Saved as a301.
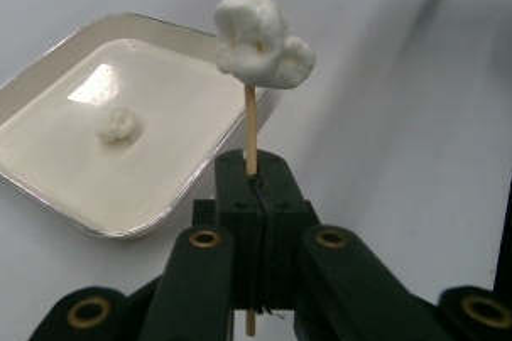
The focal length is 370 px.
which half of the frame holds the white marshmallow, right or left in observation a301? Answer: left
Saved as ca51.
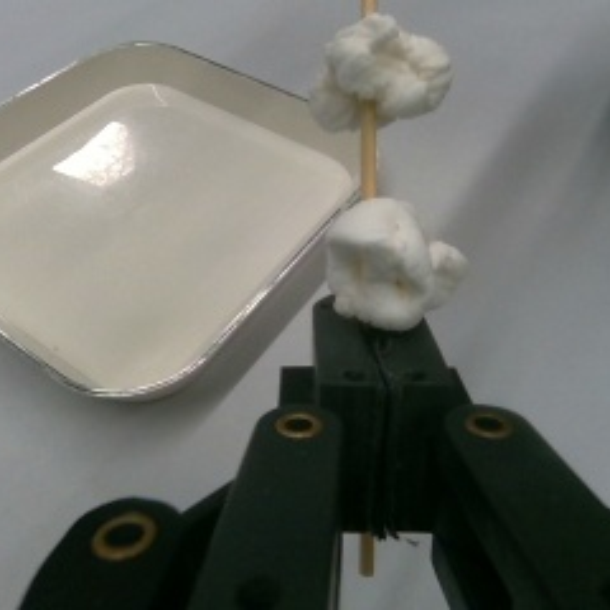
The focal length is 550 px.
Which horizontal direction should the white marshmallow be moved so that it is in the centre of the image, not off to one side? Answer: left
